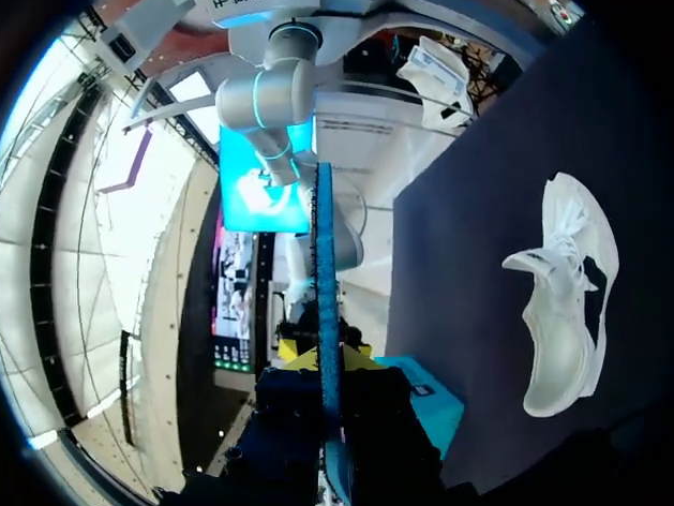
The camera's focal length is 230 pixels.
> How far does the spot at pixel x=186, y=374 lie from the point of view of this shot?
The range from the camera to the spot at pixel x=186, y=374 is 468 centimetres.
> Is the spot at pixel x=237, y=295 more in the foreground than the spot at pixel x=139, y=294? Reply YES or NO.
NO
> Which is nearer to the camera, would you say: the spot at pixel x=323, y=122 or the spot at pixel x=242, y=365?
Looking at the spot at pixel x=323, y=122 and the spot at pixel x=242, y=365, what sits nearer the lens is the spot at pixel x=323, y=122.
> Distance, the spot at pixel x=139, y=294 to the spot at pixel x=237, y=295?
Between the spot at pixel x=139, y=294 and the spot at pixel x=237, y=295, the distance is 312 centimetres.
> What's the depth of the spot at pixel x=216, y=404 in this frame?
From the lens, the spot at pixel x=216, y=404 is about 569 centimetres away.
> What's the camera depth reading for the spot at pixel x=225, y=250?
Seen from the camera, the spot at pixel x=225, y=250 lies at a depth of 636 centimetres.
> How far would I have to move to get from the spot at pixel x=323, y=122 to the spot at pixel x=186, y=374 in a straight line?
The vector from the spot at pixel x=323, y=122 to the spot at pixel x=186, y=374 has a length of 702 centimetres.
